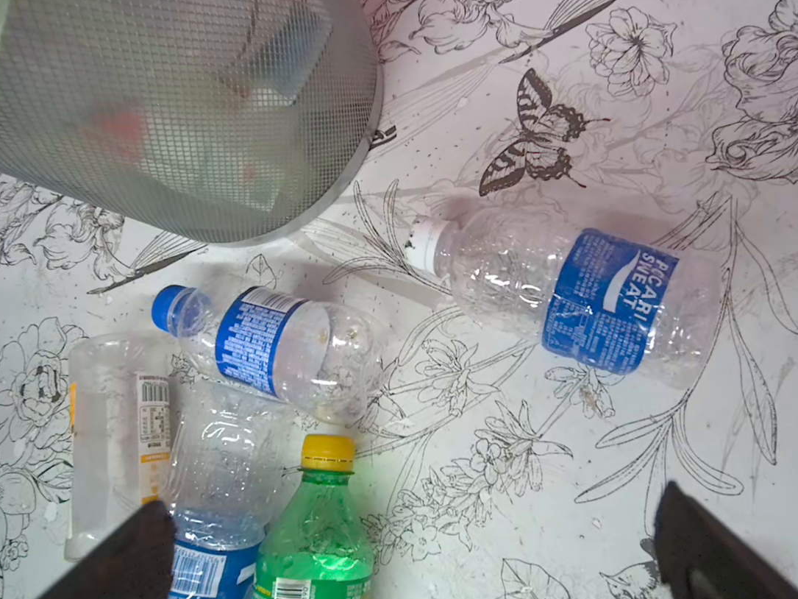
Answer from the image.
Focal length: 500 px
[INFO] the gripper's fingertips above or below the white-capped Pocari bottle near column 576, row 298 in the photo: below
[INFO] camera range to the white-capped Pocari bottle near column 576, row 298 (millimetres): 240
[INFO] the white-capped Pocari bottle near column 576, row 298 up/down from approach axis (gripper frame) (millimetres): 40 down
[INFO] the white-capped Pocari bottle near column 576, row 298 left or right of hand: right
